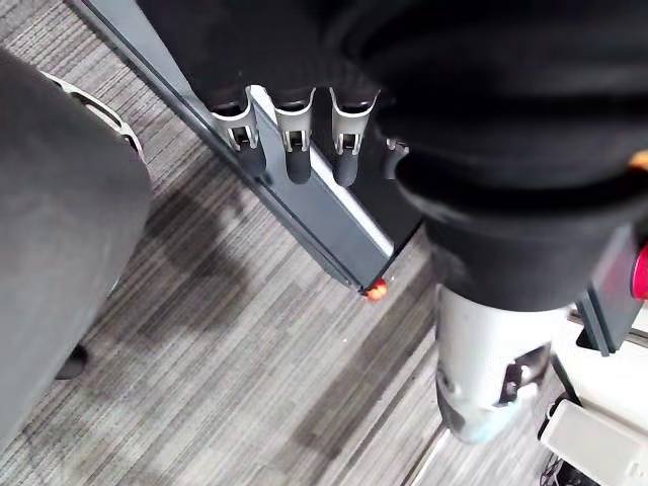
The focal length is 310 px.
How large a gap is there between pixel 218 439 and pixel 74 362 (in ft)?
1.049

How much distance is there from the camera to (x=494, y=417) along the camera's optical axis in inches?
4.05

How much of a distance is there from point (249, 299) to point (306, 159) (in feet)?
1.691

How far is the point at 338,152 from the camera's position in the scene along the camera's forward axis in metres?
0.161

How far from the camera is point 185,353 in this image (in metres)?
0.602

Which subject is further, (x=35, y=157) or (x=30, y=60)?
(x=30, y=60)

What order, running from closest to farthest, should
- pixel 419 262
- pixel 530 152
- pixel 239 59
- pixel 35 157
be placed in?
pixel 530 152
pixel 239 59
pixel 35 157
pixel 419 262

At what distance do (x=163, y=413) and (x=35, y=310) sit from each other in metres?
0.592

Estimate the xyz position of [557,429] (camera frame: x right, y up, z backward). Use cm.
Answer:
(86.4, -68.8, -119.3)

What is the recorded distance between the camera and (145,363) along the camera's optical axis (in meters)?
0.573

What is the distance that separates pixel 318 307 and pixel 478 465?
92.6 cm

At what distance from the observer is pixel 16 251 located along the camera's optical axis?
11.2cm

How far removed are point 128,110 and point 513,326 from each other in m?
0.615

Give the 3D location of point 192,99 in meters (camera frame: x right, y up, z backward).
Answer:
(-0.189, 0.204, -0.416)

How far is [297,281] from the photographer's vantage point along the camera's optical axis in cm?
67.9

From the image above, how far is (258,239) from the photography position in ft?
2.056

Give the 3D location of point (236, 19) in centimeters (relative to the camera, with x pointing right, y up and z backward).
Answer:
(-2.2, 5.2, -6.9)

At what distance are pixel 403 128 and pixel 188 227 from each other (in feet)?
1.894

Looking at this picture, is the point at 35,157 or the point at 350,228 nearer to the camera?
the point at 35,157

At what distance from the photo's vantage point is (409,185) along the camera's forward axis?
0.074 m

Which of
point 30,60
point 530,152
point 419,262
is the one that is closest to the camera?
point 530,152

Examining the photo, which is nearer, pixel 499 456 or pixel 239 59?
pixel 239 59

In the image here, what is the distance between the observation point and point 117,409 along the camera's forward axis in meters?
0.564
